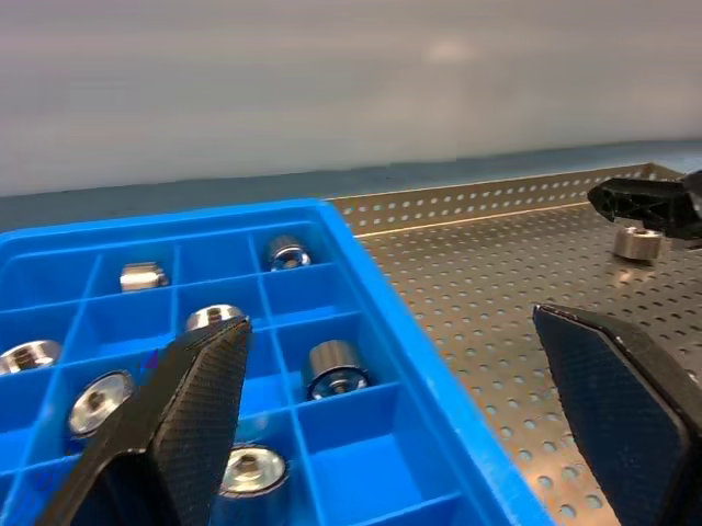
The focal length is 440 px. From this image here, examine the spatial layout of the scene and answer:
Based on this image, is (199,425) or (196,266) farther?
(196,266)

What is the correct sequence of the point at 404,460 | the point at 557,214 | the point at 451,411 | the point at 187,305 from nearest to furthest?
the point at 451,411 < the point at 404,460 < the point at 187,305 < the point at 557,214

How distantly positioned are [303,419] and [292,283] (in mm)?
112

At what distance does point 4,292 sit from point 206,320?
129 mm

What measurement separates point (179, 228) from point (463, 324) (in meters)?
0.216

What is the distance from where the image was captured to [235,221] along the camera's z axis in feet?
1.032

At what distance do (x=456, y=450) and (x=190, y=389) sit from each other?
0.118 metres

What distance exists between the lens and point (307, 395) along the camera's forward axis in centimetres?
21.5

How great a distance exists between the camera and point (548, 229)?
1.505 ft

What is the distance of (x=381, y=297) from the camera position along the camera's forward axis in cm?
22.9

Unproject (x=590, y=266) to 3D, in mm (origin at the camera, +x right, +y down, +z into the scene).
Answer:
(219, 0, 392)

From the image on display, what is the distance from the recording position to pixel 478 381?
26.3 centimetres

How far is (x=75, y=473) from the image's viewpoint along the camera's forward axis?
0.188 feet

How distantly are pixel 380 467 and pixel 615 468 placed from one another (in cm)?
14.9

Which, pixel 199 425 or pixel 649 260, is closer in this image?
pixel 199 425

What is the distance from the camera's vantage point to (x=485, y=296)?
0.349 m

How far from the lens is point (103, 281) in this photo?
27.9 cm

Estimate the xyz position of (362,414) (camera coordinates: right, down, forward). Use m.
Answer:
(0.005, 0.070, 0.204)

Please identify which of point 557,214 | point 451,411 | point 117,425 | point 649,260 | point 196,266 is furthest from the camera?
point 557,214

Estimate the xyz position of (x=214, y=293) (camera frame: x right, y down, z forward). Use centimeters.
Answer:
(-8.5, 1.6, 26.7)

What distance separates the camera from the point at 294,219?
12.89 inches

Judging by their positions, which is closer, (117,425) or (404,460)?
(117,425)

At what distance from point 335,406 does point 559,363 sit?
0.121m
